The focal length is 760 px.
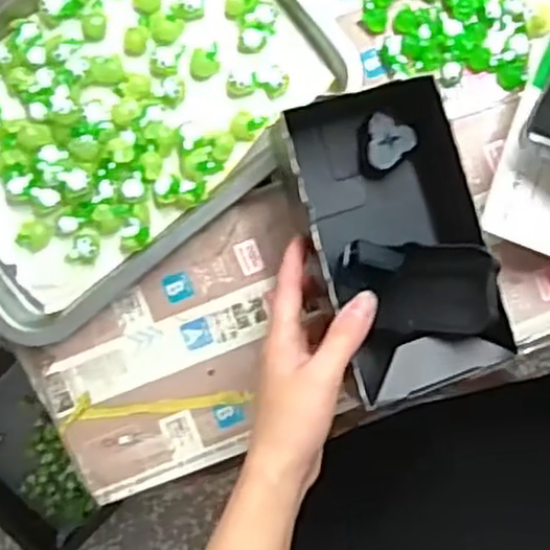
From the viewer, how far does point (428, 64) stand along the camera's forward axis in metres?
0.514

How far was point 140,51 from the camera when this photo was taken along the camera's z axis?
53.7 centimetres

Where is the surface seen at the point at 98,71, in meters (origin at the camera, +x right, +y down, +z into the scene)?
(-0.122, -0.144, 0.542)

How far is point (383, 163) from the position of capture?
494 millimetres

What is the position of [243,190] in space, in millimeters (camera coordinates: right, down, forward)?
(-21, -60, 541)

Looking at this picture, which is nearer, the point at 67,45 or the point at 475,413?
the point at 67,45

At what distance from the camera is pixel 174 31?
53.4 cm

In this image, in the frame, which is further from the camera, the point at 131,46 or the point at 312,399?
the point at 131,46

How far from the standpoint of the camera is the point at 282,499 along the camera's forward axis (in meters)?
0.408

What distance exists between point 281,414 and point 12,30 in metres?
0.341

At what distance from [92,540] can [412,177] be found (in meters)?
1.146

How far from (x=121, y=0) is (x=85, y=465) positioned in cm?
33.3

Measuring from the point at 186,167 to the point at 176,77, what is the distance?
0.211ft

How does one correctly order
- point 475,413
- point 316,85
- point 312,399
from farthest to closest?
point 475,413 → point 316,85 → point 312,399

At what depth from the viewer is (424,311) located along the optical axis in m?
0.475

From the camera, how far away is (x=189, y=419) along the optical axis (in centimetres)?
56.5

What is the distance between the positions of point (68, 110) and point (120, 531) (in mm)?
1103

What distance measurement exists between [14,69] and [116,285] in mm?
166

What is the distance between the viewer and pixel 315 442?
417 millimetres

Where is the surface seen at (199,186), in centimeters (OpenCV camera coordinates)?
(-5.1, -6.3, 53.7)

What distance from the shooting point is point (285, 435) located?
414mm

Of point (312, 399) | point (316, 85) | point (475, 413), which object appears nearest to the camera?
point (312, 399)
